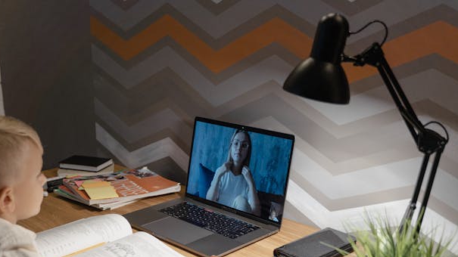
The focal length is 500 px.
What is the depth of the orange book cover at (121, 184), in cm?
162.3
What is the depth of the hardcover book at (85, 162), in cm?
176.8
